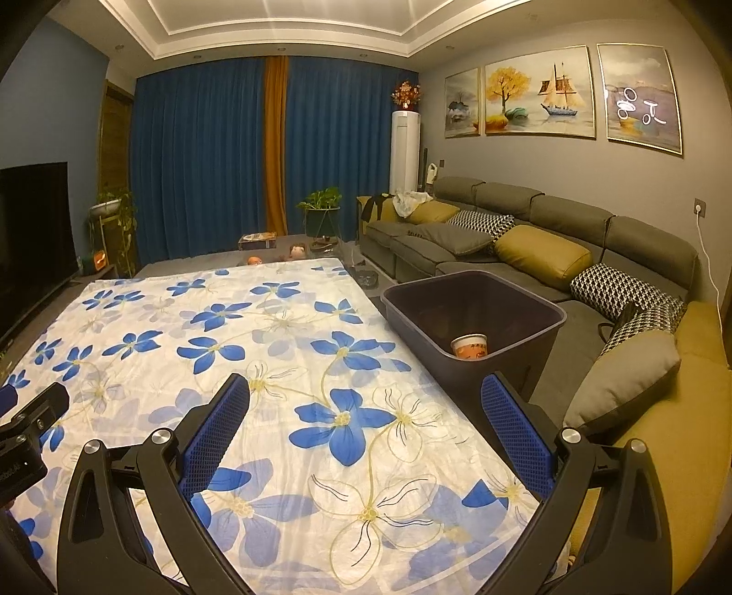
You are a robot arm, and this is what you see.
How far does the dark grey bin near (476,316) lie from the point of view of this shot? about 0.53 metres
What's the depth to the spot at (333,90)? about 2.76 metres
More than 0.51 metres between the camera and the cloth near (229,343)? (Y/N) N
What's the range from the camera to the paper cup near (470,348)? about 0.48 metres
Which of these is closer to the viewer: the spot at (277,151) or the doll near (298,251)? the doll near (298,251)
Not the pixel distance, the real one: how far is the paper cup near (470,348) from the cloth near (229,343)? about 0.40 metres
Which is further off, the grey sofa near (568,216) or the spot at (145,399)? the grey sofa near (568,216)
